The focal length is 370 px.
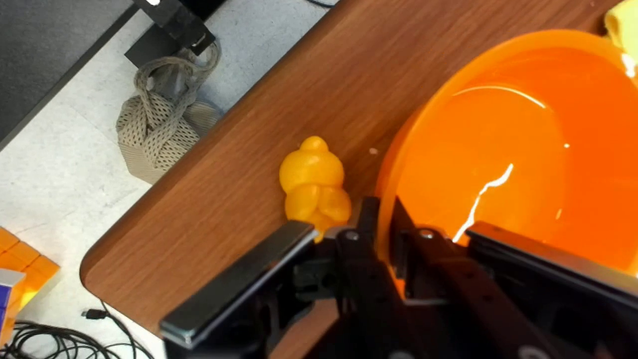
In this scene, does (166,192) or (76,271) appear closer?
(166,192)

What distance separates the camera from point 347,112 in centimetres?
21.3

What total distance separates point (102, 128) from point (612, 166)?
0.95 meters

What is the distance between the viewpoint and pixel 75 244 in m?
0.92

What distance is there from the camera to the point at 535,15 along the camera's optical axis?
0.736ft

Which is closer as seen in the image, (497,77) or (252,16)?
(497,77)

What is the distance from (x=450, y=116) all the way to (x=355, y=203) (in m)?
0.08

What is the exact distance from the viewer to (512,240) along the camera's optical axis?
0.12m

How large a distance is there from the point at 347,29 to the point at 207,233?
0.14 metres

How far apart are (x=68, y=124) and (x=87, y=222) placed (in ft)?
0.79

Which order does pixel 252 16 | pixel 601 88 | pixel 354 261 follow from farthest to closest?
pixel 252 16
pixel 601 88
pixel 354 261

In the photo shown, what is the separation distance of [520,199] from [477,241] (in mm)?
111

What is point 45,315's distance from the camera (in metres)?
0.96

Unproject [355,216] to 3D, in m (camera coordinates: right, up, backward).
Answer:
(0.022, -0.022, -0.230)

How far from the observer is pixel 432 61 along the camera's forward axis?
21.5cm

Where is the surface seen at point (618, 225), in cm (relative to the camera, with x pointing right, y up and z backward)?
(15.6, -2.3, -19.2)

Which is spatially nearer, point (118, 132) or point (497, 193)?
point (497, 193)

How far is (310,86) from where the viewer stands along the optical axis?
8.00 inches

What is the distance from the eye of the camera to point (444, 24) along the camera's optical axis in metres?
0.21

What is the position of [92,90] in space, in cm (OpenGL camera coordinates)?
(-51.6, 20.6, -83.2)

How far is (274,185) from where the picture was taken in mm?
218

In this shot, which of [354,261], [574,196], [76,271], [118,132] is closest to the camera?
[354,261]

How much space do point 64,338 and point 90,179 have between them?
0.46 meters
